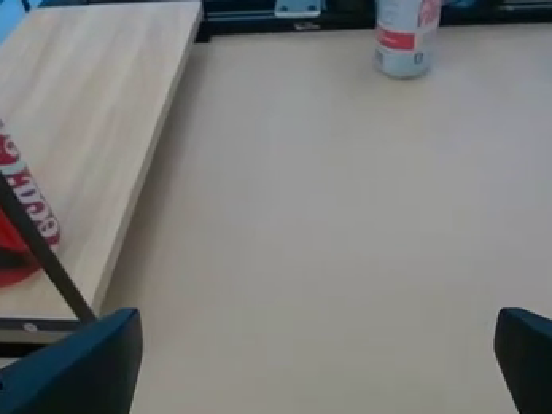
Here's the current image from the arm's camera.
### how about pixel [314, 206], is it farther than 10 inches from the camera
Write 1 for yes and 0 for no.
1

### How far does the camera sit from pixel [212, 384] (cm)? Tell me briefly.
The distance between the lens and pixel [212, 384] is 29.7 centimetres.

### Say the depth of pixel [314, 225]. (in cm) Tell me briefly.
Pixel [314, 225] has a depth from the camera of 38.1 centimetres.

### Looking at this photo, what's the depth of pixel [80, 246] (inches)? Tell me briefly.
The distance between the lens and pixel [80, 246] is 12.6 inches.

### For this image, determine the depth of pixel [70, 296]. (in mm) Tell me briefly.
The estimated depth of pixel [70, 296] from the camera is 264 millimetres.

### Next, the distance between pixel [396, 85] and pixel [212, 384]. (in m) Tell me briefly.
The 3D distance between pixel [396, 85] and pixel [212, 384] comes to 0.335 metres.

